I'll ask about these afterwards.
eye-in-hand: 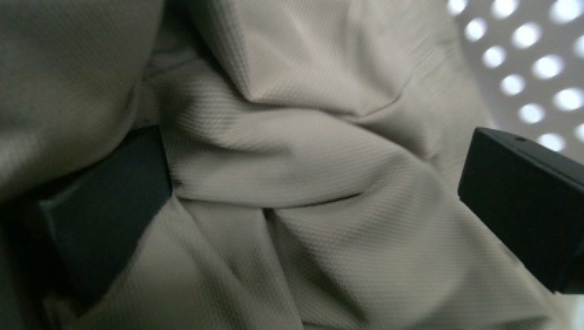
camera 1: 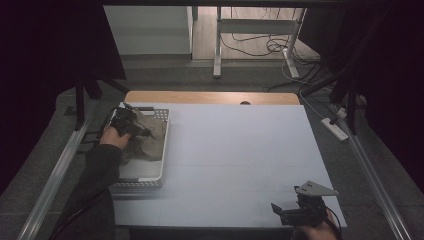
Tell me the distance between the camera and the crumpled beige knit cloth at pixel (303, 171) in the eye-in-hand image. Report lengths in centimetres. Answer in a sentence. The distance between the camera and the crumpled beige knit cloth at pixel (303, 171) in the eye-in-hand image comes out to 8.0 centimetres.
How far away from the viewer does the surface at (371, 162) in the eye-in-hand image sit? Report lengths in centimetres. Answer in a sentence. The surface at (371, 162) in the eye-in-hand image appears at a camera distance of 8.3 centimetres.
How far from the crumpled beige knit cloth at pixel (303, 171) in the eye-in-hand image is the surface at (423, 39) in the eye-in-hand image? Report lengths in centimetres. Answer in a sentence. As the crow flies, the surface at (423, 39) in the eye-in-hand image to the crumpled beige knit cloth at pixel (303, 171) in the eye-in-hand image is 8.0 centimetres.
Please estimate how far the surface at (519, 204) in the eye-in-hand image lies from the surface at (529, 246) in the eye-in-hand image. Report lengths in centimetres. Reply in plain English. Straight-line distance, the surface at (519, 204) in the eye-in-hand image to the surface at (529, 246) in the eye-in-hand image: 1.1 centimetres.
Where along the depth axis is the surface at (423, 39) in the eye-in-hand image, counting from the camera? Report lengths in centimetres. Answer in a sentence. The camera sees the surface at (423, 39) in the eye-in-hand image at a depth of 11.7 centimetres.
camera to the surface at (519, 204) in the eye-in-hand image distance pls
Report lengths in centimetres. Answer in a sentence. The camera sees the surface at (519, 204) in the eye-in-hand image at a depth of 7.7 centimetres.
